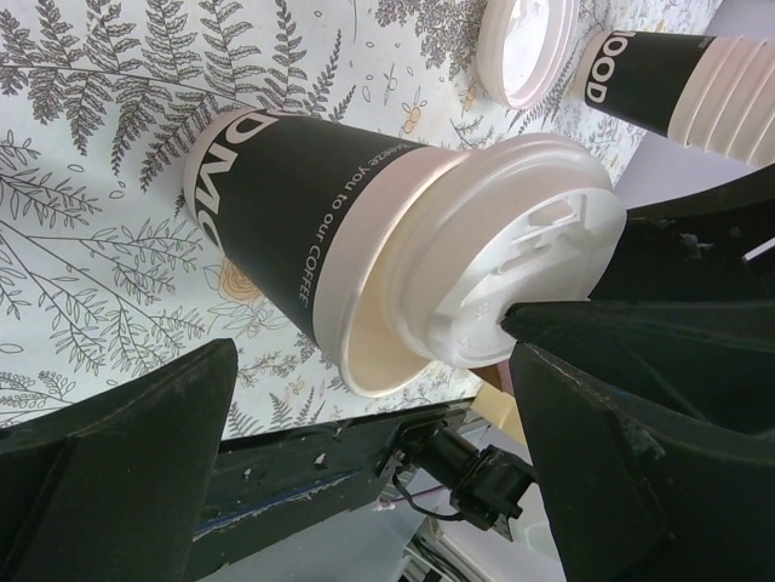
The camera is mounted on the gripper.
Query: how far to the white lid at <526, 35> from the fingertips
(in centimeters) Reply in plain English.
Result: 27.5 cm, roughly.
